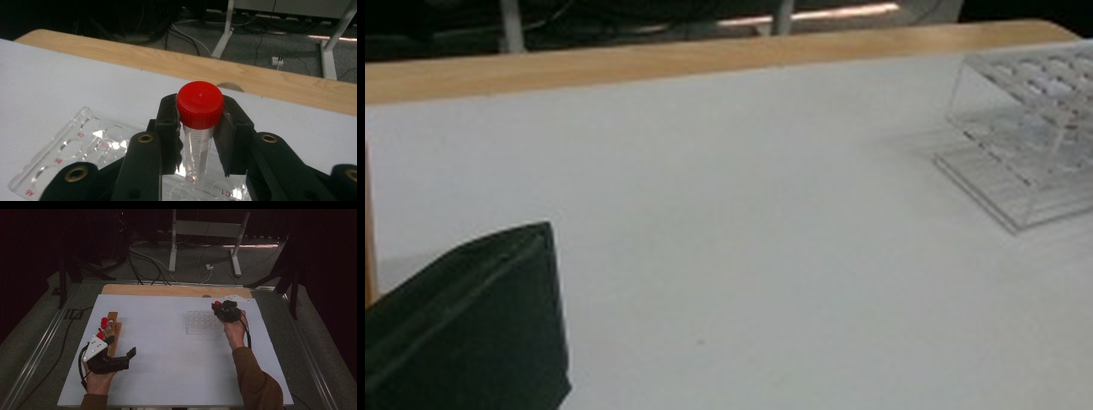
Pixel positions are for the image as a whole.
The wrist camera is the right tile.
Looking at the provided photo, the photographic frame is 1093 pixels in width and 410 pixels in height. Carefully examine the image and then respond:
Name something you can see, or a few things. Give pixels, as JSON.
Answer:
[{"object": "clear rack", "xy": [1085, 127]}]

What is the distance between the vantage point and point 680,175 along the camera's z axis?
0.37m

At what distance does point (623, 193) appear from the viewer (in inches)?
13.73

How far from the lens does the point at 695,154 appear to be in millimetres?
384

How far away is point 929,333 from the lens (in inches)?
11.02

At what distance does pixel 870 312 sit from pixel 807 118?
17.7cm

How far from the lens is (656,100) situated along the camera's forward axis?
17.01 inches

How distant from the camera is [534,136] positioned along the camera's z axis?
386 millimetres

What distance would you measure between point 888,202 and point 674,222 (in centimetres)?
12.0

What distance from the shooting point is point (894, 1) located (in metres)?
2.51

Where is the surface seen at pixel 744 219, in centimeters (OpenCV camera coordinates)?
(0.9, 0.8, 33.7)

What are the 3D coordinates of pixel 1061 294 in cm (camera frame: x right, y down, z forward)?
(16.7, 4.5, 30.6)

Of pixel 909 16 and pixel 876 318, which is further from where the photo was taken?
pixel 909 16

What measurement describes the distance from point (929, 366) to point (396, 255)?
0.23m

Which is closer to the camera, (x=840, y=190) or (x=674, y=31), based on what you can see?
(x=840, y=190)

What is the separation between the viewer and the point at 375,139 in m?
0.37

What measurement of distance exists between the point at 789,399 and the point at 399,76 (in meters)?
0.36

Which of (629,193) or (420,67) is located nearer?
(629,193)
